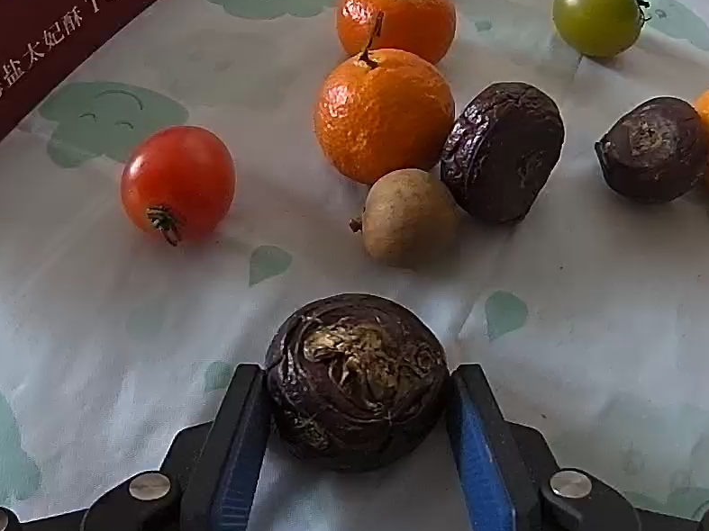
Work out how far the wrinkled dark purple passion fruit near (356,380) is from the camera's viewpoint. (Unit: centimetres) Approx. 10.5 centimetres.
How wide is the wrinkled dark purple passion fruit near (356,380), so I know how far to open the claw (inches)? Approx. 1.5 inches.
